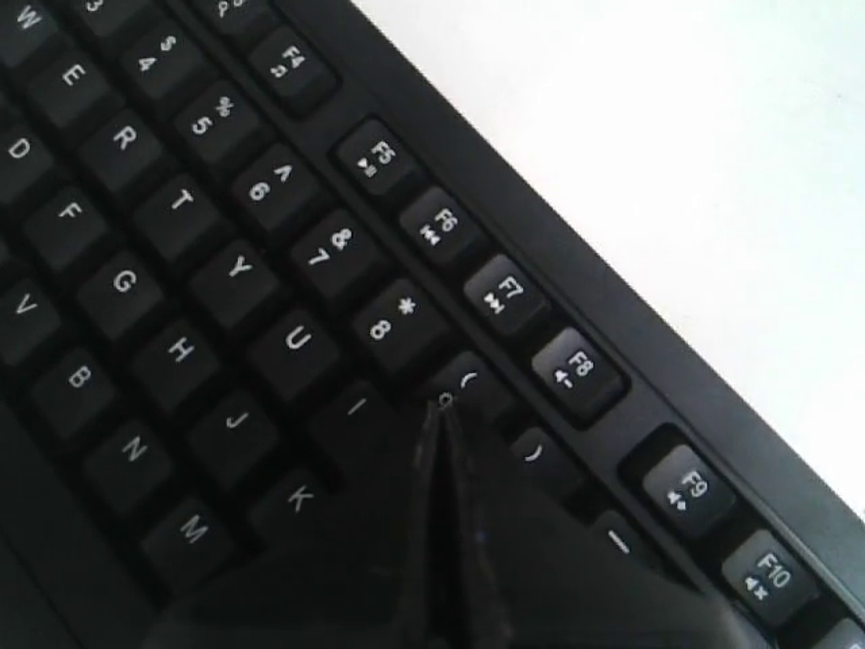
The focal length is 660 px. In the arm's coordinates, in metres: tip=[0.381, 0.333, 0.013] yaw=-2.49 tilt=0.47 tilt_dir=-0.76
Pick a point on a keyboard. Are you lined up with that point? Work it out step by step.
Keyboard: at (265, 249)
Where the gripper would land: (440, 483)
Gap right in the image ~ -0.036 m
Gap up in the image ~ 0.044 m
Image right, in the arm's axes = (cos(yaw), sin(yaw)) = (cos(-2.49), sin(-2.49)) = (-0.795, -0.606)
Image up, in the arm's axes = (-sin(yaw), cos(yaw)) = (0.606, -0.795)
Move = gap right * image right + gap up * image up = -0.036 * (-0.795, -0.606) + 0.044 * (0.606, -0.795) = (0.055, -0.013) m
Goal = tip + move = (0.381, 0.333) + (0.055, -0.013) = (0.436, 0.320) m
Distance to move = sqrt(0.055**2 + (-0.013)**2) = 0.057 m
Lined up (within 0.02 m)? 0.057 >= 0.02, so no
